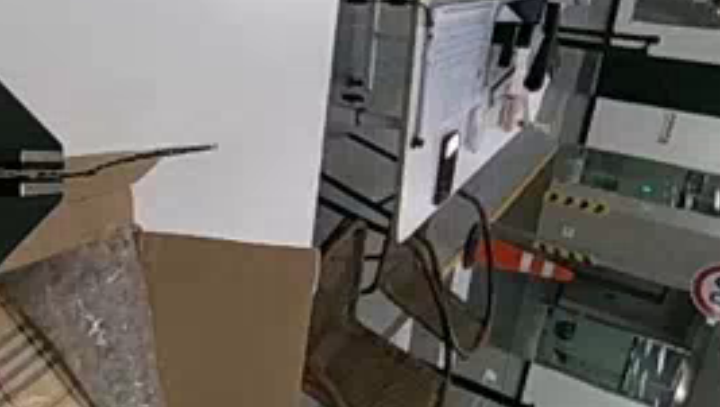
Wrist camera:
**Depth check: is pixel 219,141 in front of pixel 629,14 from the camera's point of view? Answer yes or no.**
Yes

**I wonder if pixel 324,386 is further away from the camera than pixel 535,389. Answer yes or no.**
No

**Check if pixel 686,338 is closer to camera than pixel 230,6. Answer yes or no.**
No

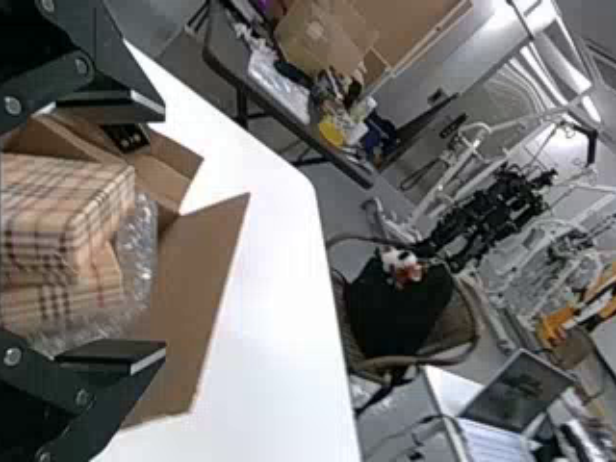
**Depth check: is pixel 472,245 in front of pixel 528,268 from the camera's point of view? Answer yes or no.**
Yes

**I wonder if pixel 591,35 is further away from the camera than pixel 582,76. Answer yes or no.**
No

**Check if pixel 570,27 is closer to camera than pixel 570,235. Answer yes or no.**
No

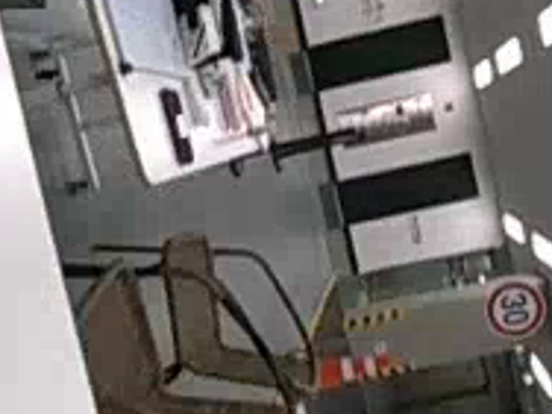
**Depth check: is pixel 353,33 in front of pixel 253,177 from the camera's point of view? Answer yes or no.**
No

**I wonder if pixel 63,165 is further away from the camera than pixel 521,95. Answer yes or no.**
No

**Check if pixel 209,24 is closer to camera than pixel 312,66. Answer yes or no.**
Yes

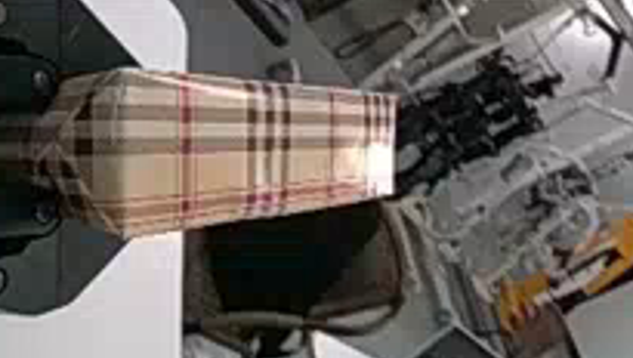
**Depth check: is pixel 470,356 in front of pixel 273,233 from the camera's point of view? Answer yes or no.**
Yes

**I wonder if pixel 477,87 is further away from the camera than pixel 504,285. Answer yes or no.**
No

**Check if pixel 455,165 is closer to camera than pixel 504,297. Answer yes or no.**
Yes

